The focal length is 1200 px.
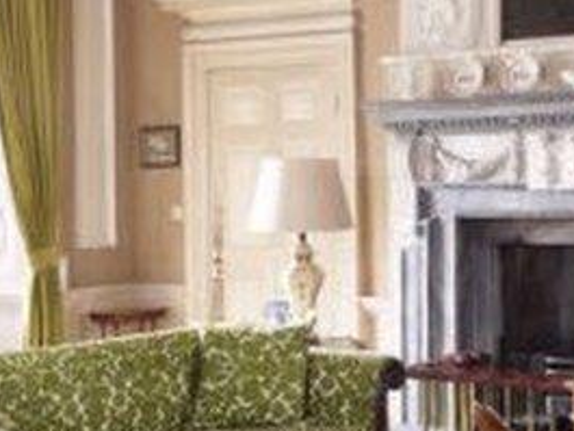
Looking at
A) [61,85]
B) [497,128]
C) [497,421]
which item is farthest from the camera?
[61,85]

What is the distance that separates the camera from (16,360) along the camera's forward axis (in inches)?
176

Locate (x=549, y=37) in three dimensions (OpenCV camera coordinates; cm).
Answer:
(140, -95, 633)

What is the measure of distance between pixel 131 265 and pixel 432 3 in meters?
2.73

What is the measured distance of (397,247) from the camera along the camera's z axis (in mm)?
6814

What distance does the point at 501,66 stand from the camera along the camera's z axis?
21.2 feet

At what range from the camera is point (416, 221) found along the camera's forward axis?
6.72 meters

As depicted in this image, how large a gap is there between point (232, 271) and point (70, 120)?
141cm

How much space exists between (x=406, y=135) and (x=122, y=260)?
7.46 feet

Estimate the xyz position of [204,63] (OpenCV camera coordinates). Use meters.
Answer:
(-0.52, -0.96, 7.65)

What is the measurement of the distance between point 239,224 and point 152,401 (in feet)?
9.03

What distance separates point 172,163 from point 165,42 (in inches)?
31.2

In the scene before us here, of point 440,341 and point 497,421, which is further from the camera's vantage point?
point 440,341

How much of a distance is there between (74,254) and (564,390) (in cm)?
340

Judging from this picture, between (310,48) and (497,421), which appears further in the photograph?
(310,48)

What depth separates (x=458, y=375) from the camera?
5828mm

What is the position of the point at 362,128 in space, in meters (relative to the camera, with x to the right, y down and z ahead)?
(0.45, -0.51, 7.04)

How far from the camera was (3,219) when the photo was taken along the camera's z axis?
734 cm

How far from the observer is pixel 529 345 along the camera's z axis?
6.64 m

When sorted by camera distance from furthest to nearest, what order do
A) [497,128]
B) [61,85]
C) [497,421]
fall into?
1. [61,85]
2. [497,128]
3. [497,421]

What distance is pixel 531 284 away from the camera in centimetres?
664

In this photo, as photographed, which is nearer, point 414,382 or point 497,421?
point 497,421

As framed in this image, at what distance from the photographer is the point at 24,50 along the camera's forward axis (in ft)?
23.7
